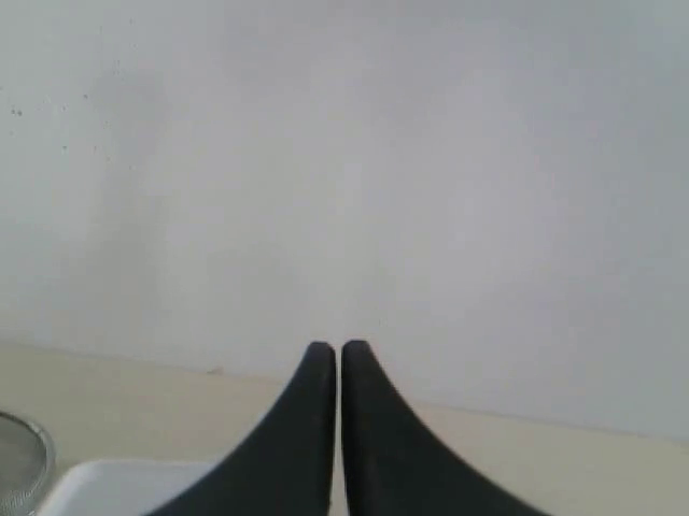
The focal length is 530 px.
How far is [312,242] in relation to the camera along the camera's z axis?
2.117ft

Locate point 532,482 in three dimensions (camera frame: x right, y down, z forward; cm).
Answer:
(19.6, 25.5, 55.3)

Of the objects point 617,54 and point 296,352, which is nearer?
point 617,54

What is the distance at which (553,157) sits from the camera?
0.586 meters

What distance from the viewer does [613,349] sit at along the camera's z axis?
626 millimetres

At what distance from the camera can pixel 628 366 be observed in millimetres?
628

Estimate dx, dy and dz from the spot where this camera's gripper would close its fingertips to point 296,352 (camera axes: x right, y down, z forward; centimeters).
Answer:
(-5.9, 11.8, 56.2)

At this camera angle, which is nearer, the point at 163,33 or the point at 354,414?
the point at 354,414

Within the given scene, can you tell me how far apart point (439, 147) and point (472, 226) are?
0.098 m

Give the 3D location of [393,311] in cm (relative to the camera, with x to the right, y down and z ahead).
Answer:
(6.2, 9.3, 65.1)

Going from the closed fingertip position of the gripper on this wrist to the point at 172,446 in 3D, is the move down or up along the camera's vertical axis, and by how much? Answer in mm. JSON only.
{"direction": "down", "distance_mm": 185}

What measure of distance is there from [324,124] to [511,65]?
0.699 feet

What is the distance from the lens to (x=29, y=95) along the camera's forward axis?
2.174 ft

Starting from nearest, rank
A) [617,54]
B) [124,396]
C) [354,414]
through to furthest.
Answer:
[354,414]
[617,54]
[124,396]

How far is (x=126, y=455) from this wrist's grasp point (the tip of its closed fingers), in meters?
0.496

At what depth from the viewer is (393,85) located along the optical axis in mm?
593

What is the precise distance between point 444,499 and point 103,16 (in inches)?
27.49

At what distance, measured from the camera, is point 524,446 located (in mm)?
619

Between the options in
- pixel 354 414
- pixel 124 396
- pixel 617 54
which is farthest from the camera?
pixel 124 396

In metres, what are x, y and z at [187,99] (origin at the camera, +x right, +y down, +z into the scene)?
(-0.184, -0.162, 0.633)

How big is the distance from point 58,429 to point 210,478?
59.1 cm

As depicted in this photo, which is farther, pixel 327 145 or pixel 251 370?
pixel 251 370

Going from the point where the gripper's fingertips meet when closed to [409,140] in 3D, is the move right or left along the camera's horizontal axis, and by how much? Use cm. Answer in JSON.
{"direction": "right", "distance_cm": 7.6}

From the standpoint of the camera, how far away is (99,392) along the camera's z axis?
640 millimetres

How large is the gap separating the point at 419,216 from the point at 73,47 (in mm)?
459

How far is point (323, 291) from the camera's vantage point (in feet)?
2.159

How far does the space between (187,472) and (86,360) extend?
0.293 meters
